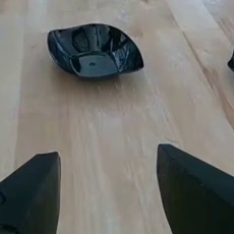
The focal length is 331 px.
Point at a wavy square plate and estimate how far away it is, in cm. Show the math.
Position in the image: (94, 50)
Edges: (53, 58), (134, 44)
Apparent size = √((134 - 53)² + (58 - 44)²) = 82 px
True size ≈ 8.5 cm
Distance from the camera = focal length · true size / apparent size = 331 · 8.5 / 82 = 34.3 cm
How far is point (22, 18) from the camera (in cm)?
42.5
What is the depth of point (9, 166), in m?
0.26
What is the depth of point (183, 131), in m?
0.28
